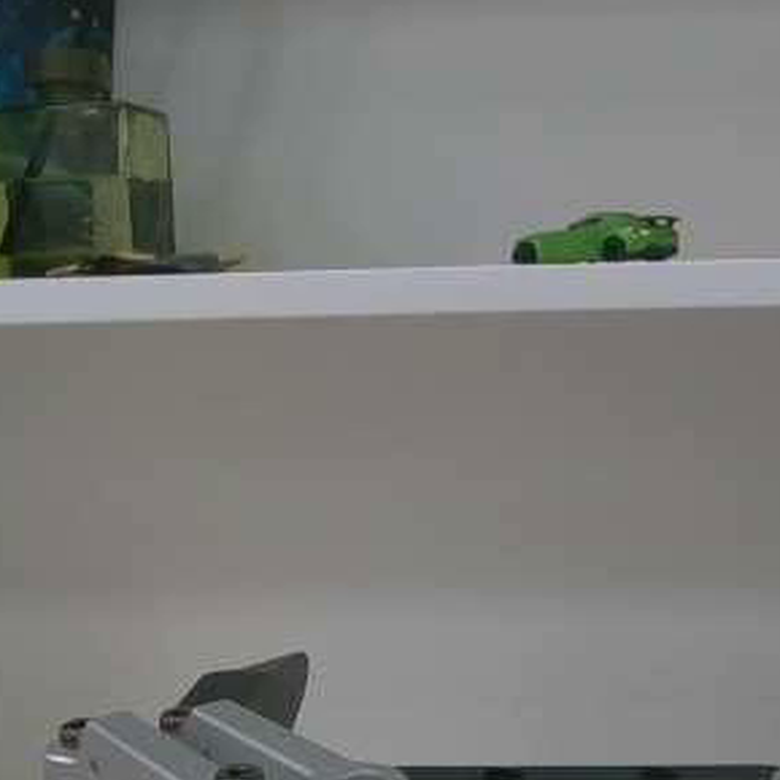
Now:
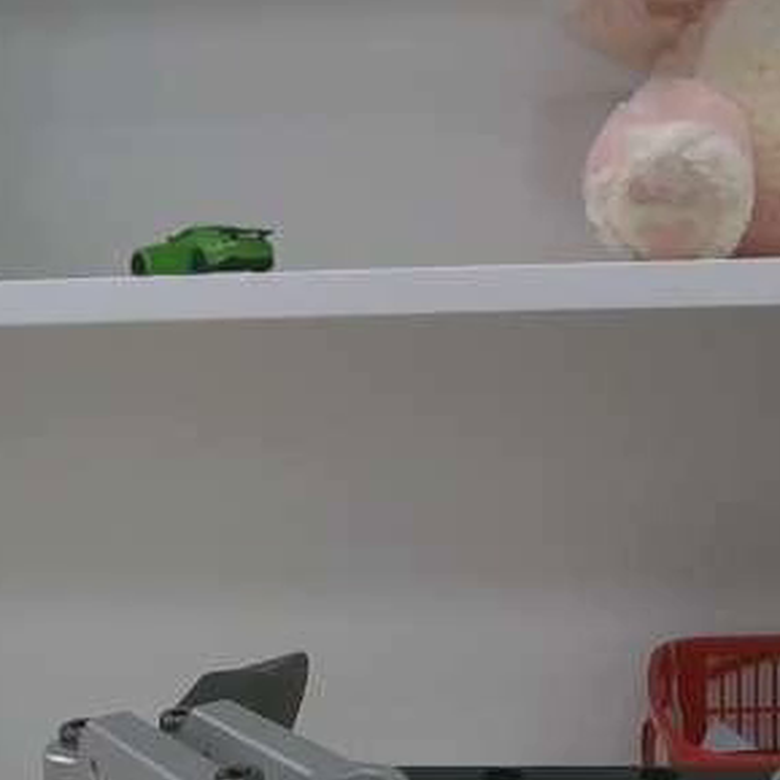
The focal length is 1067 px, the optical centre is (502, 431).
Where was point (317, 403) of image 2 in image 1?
[623, 399]
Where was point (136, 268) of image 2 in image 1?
[520, 257]
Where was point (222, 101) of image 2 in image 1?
[535, 88]
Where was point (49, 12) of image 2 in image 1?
out of view
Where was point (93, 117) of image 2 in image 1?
[398, 104]
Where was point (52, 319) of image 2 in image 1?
[518, 307]
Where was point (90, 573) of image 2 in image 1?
[377, 573]
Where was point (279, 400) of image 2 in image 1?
[583, 396]
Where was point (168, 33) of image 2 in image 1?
[481, 19]
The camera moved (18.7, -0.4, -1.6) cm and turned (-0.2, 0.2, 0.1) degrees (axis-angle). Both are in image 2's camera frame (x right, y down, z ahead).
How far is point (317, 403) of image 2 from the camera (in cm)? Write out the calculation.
Match in image 1: (623, 399)
Lens distortion: small
Without the rotation = (623, 399) rotated by (0.2, -0.2, -0.1) degrees = (619, 395)
Parallax in x = 619 - 317 = 302 px
Pixels from centre = 619 - 502 = 117 px
Depth = (focal length * move right - pixels from centre * move ahead) / parallax = (1067 * 18.7 - 117 * (-1.6)) / 302 = (19952.9 - (-187.2)) / 302 = 20140.1 / 302 = 66.7 cm
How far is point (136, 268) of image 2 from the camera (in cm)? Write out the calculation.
Match in image 1: (520, 257)
Lens distortion: small
Without the rotation = (520, 257) rotated by (0.2, -0.2, -0.1) degrees = (516, 253)
Parallax in x = 516 - 136 = 380 px
Pixels from centre = 516 - 502 = 14 px
Depth = (focal length * move right - pixels from centre * move ahead) / parallax = (1067 * 18.7 - 14 * (-1.6)) / 380 = (19952.9 - (-22.4)) / 380 = 19975.3 / 380 = 52.6 cm
